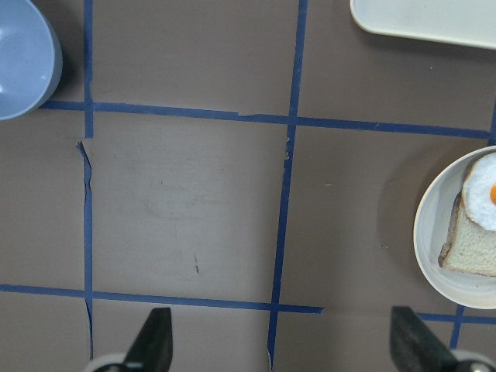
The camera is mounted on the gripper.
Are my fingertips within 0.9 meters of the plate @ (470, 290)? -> Yes.
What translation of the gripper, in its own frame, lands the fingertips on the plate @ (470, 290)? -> 0.262 meters to the right, 0.104 meters down, 0.281 meters forward.
